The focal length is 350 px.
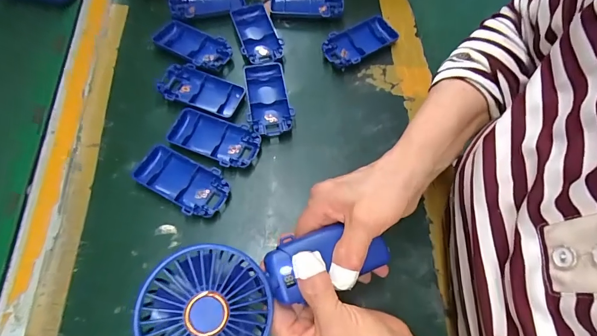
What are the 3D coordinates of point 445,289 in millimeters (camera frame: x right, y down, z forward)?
(134, 110, 317)

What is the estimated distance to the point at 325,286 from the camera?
9.23 inches

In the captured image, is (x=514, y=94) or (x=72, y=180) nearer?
(x=514, y=94)

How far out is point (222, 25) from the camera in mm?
445

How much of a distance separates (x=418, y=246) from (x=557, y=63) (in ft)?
0.622

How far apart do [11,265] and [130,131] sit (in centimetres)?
16.3

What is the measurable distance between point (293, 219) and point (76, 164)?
228 mm

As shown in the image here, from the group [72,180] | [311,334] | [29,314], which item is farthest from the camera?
[72,180]

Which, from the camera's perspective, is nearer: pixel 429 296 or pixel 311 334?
pixel 311 334

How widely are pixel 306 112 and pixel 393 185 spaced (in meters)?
0.185

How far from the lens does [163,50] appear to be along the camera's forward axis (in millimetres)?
417

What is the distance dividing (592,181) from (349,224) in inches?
5.37

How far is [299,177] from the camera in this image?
36.5 cm

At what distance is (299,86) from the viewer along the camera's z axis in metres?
0.413

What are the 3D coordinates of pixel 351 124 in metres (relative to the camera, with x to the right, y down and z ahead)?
(0.061, -0.049, 0.396)

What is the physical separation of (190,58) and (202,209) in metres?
0.194

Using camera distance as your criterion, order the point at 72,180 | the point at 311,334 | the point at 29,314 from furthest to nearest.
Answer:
1. the point at 72,180
2. the point at 29,314
3. the point at 311,334

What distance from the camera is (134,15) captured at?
45.9 centimetres

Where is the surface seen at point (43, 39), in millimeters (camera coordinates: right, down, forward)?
(-338, -170, 462)

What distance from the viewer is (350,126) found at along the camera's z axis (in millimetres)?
395

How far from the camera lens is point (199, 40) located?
422 mm

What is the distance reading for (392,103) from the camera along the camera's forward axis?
0.407m

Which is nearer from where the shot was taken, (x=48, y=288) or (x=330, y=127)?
(x=48, y=288)
